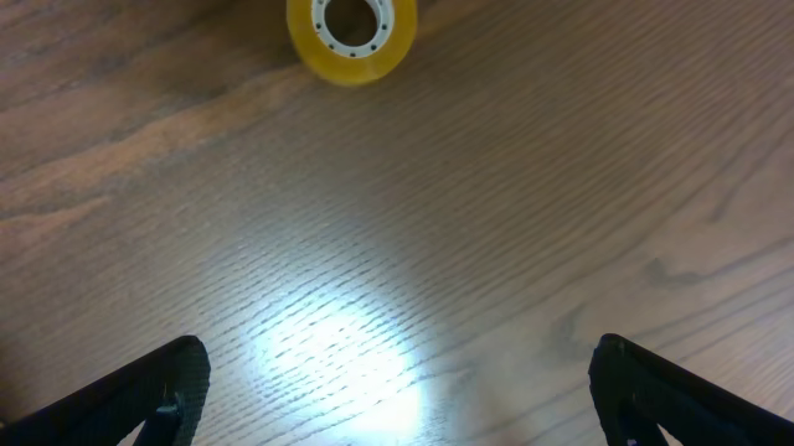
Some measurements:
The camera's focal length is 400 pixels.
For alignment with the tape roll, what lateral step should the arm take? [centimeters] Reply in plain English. For the tape roll: 1.9 cm left.
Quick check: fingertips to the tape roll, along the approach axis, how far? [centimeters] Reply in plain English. 11.5 cm more.
